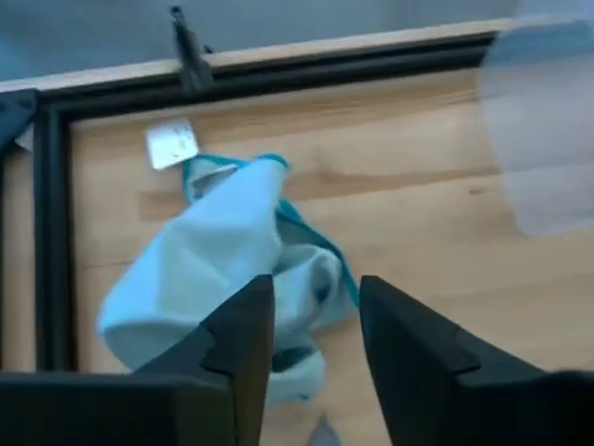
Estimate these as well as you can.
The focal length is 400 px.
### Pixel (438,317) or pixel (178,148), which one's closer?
pixel (438,317)

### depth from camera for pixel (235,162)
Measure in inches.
about 12.5 in

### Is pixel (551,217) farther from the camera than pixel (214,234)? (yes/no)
yes

